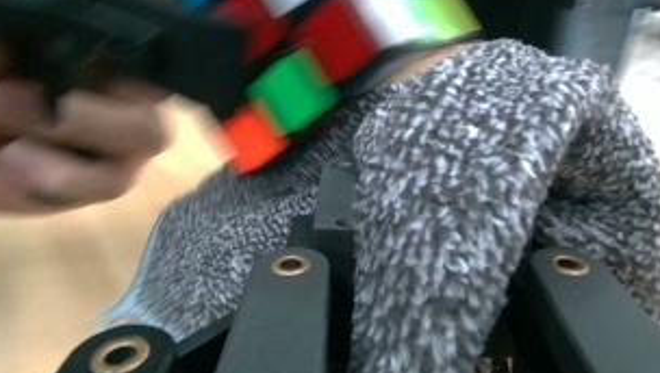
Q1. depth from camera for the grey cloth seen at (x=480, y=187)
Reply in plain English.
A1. The estimated depth of the grey cloth seen at (x=480, y=187) from the camera is 6.5 cm.

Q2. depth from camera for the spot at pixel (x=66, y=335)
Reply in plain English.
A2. The estimated depth of the spot at pixel (x=66, y=335) from the camera is 25.0 cm.

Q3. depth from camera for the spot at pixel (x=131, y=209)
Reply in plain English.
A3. The estimated depth of the spot at pixel (x=131, y=209) from the camera is 33.7 cm.

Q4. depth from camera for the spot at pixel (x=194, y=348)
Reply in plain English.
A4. The estimated depth of the spot at pixel (x=194, y=348) from the camera is 7.0 cm.

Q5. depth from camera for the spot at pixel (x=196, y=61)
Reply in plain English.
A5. The estimated depth of the spot at pixel (x=196, y=61) from the camera is 10.8 cm.

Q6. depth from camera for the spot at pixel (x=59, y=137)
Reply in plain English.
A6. The estimated depth of the spot at pixel (x=59, y=137) from the camera is 17.9 cm.

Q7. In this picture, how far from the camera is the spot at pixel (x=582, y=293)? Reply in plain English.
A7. The spot at pixel (x=582, y=293) appears at a camera distance of 6.3 cm.

